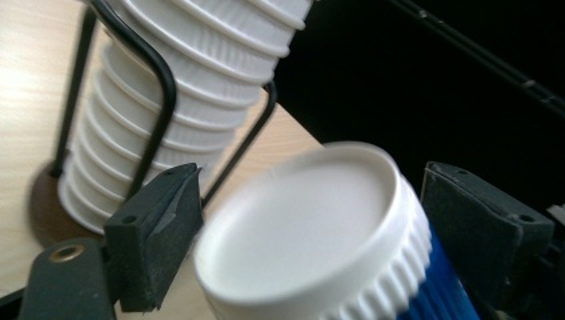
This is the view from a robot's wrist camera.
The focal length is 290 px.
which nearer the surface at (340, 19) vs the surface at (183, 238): The surface at (183, 238).
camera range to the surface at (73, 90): 5.9 inches.
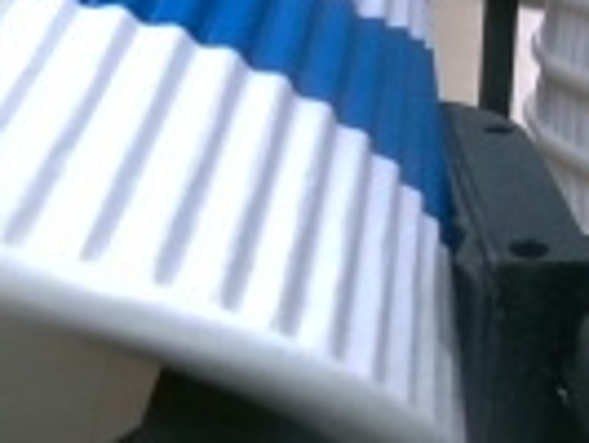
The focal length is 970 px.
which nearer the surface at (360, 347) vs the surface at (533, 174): The surface at (360, 347).
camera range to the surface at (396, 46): 3.5 inches.
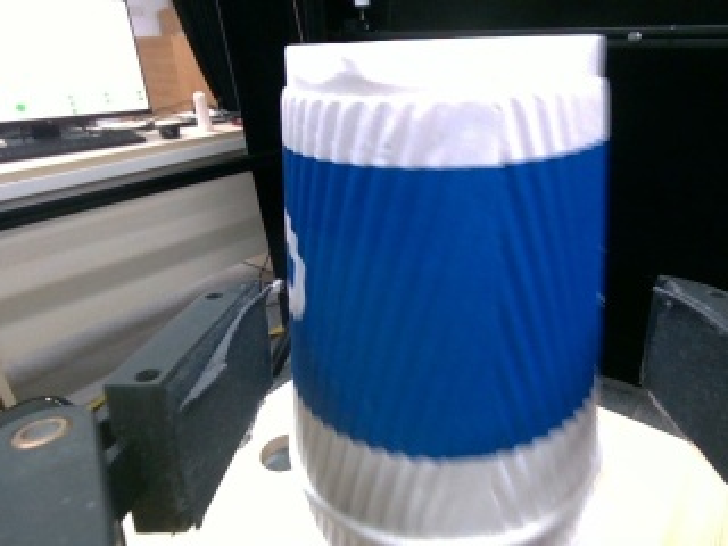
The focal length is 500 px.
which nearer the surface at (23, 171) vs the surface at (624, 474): The surface at (624, 474).
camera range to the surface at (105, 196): 44.3 inches.
